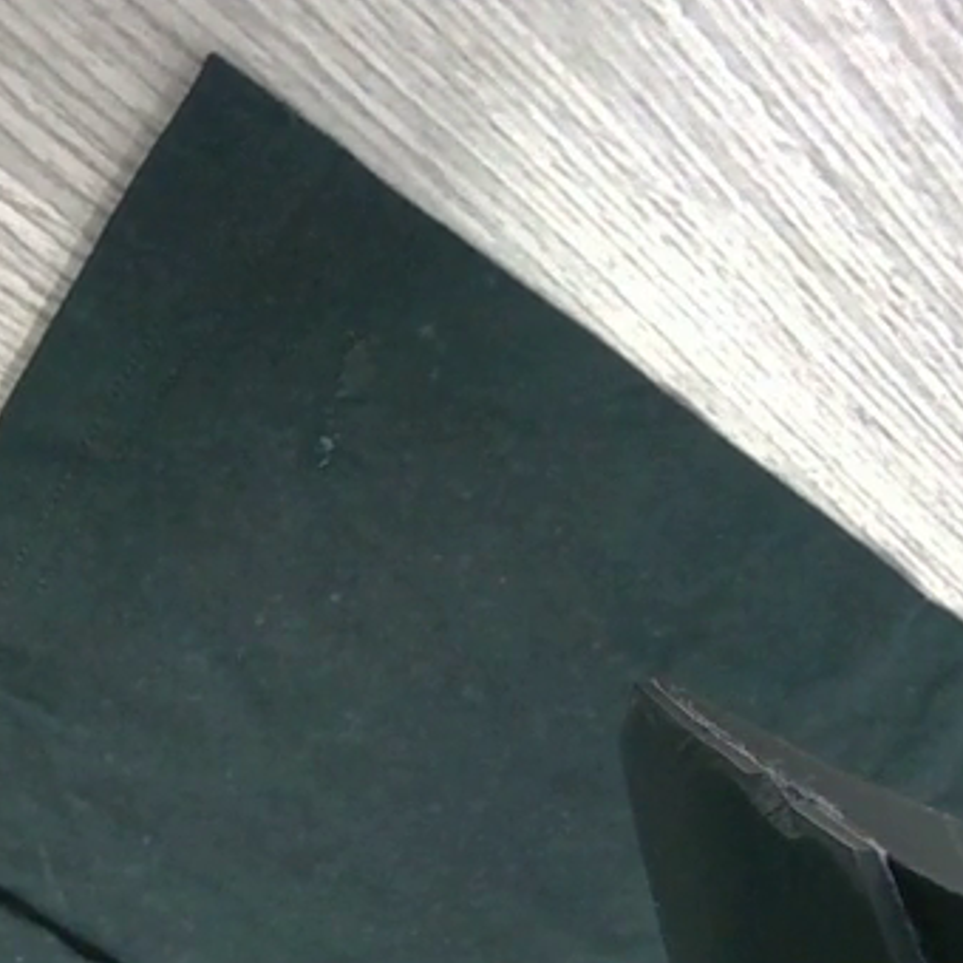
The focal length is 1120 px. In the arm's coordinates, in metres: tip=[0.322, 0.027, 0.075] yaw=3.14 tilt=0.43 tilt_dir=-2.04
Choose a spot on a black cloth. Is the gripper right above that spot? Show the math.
Black cloth: pixel (321, 550)
Going straight down, the gripper lands at: (241, 495)
Gap right in the image ≈ 0.015 m
Gap up in the image ≈ -0.014 m
Image right, in the arm's axes = (cos(yaw), sin(yaw)) = (cos(3.14), sin(3.14)) = (-1.000, 0.002)
Image up, in the arm's axes = (-sin(yaw), cos(yaw)) = (-0.002, -1.000)
Move = gap right * image right + gap up * image up = 0.015 * (-1.000, 0.002) + (-0.014) * (-0.002, -1.000) = (-0.015, 0.014) m
Goal = tip + move = (0.322, 0.027) + (-0.015, 0.014) = (0.307, 0.041) m
Length of the move = sqrt((-0.015)^2 + 0.014^2) = 0.021 m
Lined up (within 0.02 m)? 0.021 >= 0.02, so no
